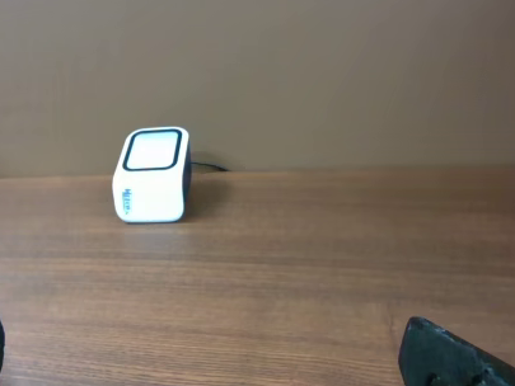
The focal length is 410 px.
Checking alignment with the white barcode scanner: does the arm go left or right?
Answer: left
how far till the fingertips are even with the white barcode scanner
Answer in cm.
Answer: 41 centimeters
